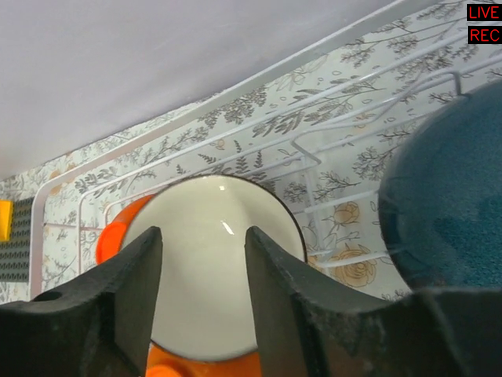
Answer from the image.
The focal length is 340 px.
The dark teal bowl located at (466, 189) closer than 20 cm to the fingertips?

yes

